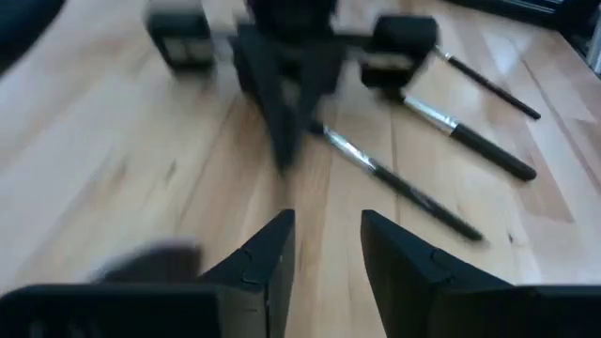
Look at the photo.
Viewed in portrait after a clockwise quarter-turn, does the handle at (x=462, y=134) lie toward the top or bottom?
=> bottom
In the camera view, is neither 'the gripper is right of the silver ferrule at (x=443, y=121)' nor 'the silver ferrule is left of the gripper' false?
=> no
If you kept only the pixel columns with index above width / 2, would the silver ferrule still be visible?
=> yes
